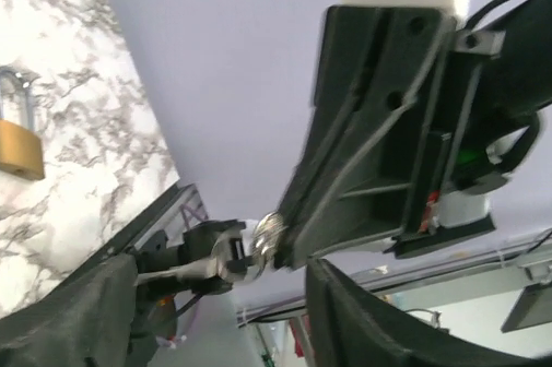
Could you work out how far sideways the hand has to go to line up with the brass padlock at <14, 144>, in cm? Answer in a sentence. The lateral move that lines the hand up with the brass padlock at <14, 144> is 20.1 centimetres left.
How far forward of the tool tip is the silver shackle at <2, 71>, along the tool axis, in cm? Answer in a sentence. The remaining forward travel before the fingers are even with the silver shackle at <2, 71> is 30.2 centimetres.
Is the silver shackle at <2, 71> leftwards compared to the claw? yes
How much reach is still needed along the approach axis to get level with the brass padlock at <14, 144>, in cm? Answer in a sentence. Only counting the approach direction, the brass padlock at <14, 144> is forward of the fingertip plane by 22.1 centimetres.
